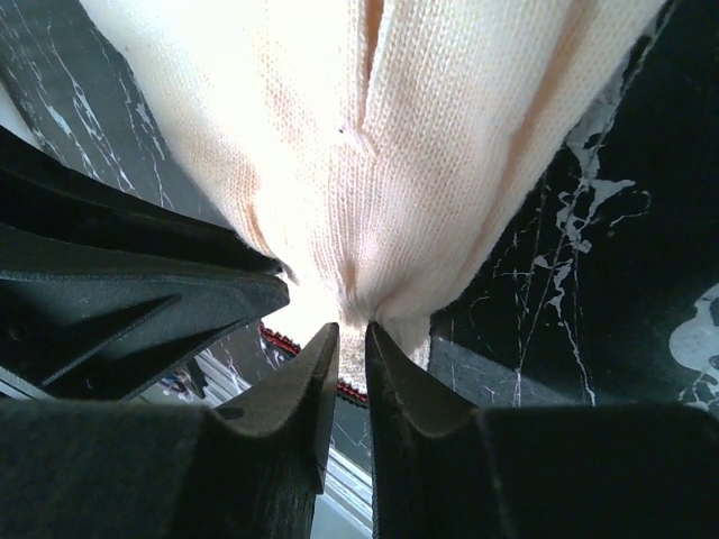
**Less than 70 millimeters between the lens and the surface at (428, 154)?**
no

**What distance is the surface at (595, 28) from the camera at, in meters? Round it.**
0.07

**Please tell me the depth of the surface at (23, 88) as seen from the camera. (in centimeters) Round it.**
29

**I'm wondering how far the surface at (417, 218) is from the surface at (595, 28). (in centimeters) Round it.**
5

